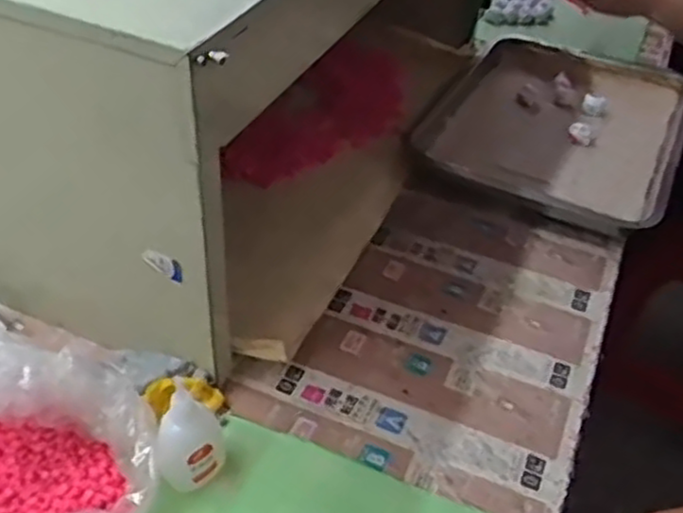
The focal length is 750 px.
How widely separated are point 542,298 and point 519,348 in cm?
6.6

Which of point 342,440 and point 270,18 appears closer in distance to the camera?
point 342,440

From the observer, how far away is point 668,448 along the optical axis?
4.166 feet

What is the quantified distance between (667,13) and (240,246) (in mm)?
523

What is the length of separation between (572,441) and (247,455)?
0.230 meters

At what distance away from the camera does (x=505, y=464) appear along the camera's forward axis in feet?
1.699

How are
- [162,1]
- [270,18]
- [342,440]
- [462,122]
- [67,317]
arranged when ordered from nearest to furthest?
1. [162,1]
2. [342,440]
3. [67,317]
4. [462,122]
5. [270,18]

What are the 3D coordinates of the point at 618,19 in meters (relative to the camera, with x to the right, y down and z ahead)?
(0.311, -0.267, 0.839)

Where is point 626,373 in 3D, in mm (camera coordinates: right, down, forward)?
(475, 195, 1242)

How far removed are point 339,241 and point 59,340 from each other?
0.254 m

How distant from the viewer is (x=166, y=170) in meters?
0.438

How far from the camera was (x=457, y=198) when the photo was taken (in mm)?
707

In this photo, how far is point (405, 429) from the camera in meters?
0.540

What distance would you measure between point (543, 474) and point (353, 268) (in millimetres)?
238

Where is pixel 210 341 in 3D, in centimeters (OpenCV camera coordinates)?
(-9.2, 6.0, 52.6)

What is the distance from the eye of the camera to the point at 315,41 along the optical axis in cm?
89.4

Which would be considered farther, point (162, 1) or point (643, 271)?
point (643, 271)

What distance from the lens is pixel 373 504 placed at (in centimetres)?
49.3

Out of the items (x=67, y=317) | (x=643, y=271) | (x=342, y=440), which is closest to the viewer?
(x=342, y=440)

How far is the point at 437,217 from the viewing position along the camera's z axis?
703mm

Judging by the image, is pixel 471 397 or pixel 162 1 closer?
pixel 162 1

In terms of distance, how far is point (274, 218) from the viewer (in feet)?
2.278

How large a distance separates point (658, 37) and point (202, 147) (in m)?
0.639
